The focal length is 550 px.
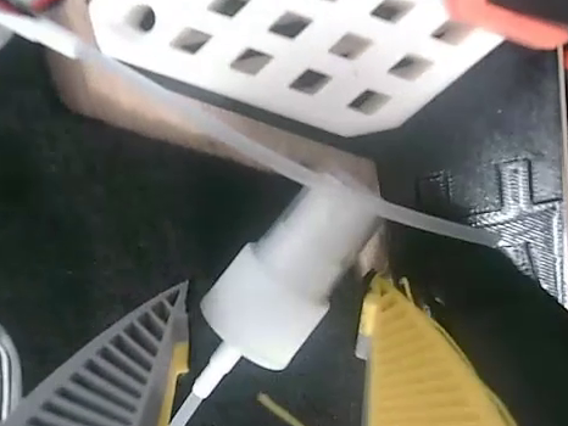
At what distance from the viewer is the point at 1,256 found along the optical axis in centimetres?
13.5

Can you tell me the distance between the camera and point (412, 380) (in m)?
0.098

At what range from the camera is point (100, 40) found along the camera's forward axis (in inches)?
4.11

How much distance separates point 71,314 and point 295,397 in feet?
0.203

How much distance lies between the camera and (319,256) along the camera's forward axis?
0.116 meters

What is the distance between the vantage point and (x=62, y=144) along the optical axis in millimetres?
128

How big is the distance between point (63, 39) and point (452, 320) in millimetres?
101

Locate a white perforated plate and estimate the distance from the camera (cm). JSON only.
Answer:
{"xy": [282, 23], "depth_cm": 10.5}

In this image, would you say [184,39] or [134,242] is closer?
[184,39]

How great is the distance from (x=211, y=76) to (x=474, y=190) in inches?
2.56

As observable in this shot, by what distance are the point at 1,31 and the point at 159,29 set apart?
0.036 m

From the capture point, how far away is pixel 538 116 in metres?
0.125

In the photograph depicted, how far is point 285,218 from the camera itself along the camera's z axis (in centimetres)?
12.0

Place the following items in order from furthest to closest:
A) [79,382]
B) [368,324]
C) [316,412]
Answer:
[316,412] > [368,324] > [79,382]

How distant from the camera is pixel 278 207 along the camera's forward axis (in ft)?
0.429

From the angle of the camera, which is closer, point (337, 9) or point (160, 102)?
point (337, 9)

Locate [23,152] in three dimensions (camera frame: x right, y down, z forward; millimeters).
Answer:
(-61, -14, 128)

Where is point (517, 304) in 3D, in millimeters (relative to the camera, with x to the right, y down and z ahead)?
(49, 20, 121)
